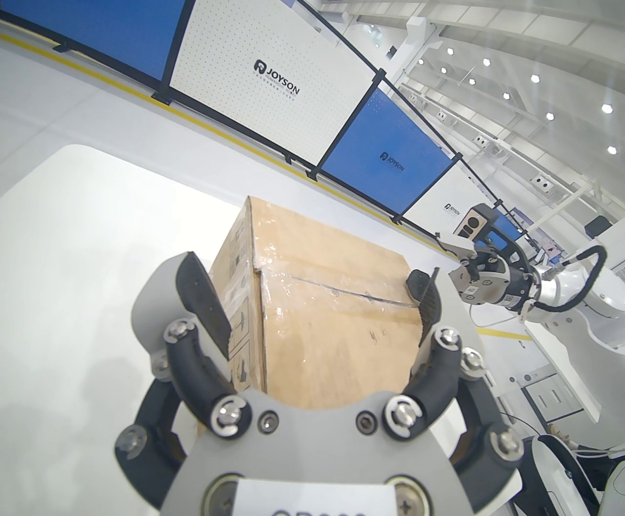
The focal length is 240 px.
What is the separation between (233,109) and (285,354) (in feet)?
8.067

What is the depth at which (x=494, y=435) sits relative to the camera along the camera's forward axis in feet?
0.204

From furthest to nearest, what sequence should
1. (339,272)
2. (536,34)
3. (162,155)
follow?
(536,34) → (162,155) → (339,272)

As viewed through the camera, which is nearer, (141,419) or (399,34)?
(141,419)

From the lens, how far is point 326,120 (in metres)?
2.273

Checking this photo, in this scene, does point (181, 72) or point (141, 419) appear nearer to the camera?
point (141, 419)

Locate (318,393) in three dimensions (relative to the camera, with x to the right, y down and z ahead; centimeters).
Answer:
(0.2, 10.2, 17.5)

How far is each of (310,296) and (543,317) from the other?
312 millimetres

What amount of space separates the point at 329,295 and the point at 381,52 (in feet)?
23.261

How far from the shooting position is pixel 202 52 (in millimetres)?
1720

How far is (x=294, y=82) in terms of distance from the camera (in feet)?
6.524

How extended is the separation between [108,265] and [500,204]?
14.485ft

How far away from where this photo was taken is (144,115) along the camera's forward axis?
5.373ft

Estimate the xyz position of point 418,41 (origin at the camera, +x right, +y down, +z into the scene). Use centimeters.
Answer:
(218.2, -465.5, 469.0)

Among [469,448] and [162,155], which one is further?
[162,155]

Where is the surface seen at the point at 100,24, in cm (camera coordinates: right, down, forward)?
(-157.2, -170.0, 146.1)

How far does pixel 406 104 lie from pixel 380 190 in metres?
0.976

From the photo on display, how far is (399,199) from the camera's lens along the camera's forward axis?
313.6cm

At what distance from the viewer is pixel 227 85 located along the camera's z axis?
1.914 meters

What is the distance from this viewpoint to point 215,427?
0.191 ft

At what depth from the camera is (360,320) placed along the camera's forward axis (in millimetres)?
252

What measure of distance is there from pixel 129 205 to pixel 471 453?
1.587 ft

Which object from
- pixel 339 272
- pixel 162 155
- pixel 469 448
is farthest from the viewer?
pixel 162 155
